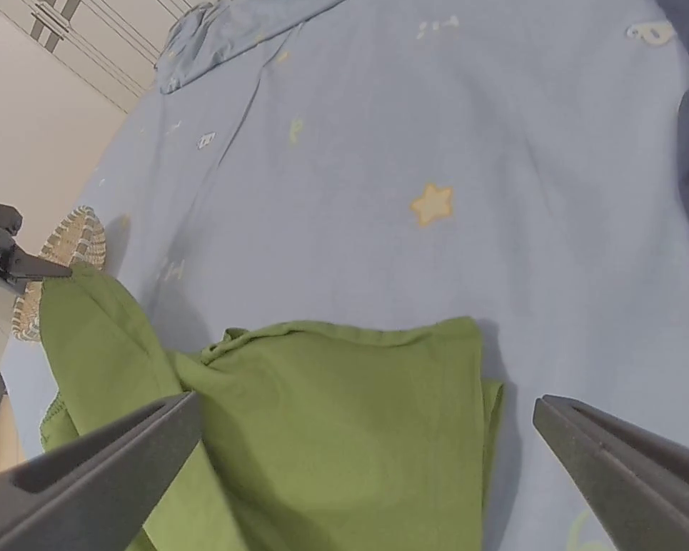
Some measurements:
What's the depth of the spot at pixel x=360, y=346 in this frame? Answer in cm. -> 22.6 cm
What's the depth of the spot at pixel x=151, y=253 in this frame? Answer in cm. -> 49.0 cm
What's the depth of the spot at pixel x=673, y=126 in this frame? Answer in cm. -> 16.7 cm
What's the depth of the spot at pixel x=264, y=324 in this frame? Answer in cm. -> 30.0 cm
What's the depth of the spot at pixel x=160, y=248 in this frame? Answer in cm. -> 48.0 cm
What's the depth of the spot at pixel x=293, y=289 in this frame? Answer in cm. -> 29.8 cm
